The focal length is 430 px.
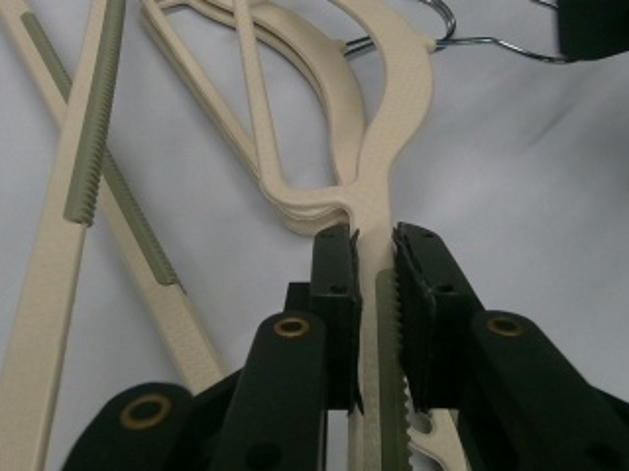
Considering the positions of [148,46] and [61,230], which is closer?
[61,230]

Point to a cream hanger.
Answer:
(386, 148)

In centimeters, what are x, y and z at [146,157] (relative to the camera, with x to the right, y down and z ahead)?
(-7.1, -3.3, 18.4)

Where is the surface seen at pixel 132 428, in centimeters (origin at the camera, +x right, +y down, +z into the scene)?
(-2.2, 2.4, 5.2)

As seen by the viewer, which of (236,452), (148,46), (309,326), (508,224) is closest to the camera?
(236,452)

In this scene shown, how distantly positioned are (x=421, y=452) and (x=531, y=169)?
13.9 centimetres

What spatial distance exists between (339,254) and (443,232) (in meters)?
0.104

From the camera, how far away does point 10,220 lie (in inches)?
6.55

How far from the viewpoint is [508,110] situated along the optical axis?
0.702 ft

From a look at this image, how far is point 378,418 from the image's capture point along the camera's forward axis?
0.072 meters

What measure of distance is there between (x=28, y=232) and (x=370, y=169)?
0.445ft

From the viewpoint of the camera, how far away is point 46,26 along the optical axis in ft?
0.695

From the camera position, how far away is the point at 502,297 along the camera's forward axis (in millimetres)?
169

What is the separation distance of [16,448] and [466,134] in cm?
20.0

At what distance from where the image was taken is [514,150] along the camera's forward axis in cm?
20.3

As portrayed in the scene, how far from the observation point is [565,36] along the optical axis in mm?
126

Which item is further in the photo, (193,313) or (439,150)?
(439,150)

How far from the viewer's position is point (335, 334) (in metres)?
0.074
